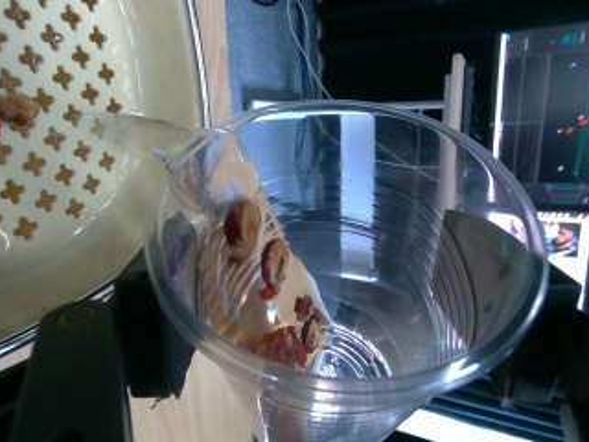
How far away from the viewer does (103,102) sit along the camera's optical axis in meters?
0.148

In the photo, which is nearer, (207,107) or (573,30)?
(207,107)

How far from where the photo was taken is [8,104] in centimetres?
11.7

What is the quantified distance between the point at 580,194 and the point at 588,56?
490 millimetres

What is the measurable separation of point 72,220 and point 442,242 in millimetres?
124

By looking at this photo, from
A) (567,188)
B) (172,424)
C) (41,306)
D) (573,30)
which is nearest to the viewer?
(41,306)

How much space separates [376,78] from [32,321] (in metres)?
2.040

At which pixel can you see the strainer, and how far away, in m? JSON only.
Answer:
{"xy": [34, 185], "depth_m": 0.127}

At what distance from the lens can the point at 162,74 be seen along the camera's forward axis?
0.157m

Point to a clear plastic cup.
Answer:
(374,277)

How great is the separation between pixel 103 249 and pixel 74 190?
2.4 cm

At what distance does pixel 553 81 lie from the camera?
142.5cm

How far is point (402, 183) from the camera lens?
12.5 cm

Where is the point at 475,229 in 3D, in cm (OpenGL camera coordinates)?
(4.3, -0.2, -9.7)

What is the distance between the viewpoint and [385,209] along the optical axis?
135 mm

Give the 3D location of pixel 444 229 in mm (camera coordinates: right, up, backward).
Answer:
(42, -2, -114)

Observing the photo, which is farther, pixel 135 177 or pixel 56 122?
pixel 135 177

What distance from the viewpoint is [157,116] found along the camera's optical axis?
0.529 ft

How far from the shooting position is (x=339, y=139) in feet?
0.400
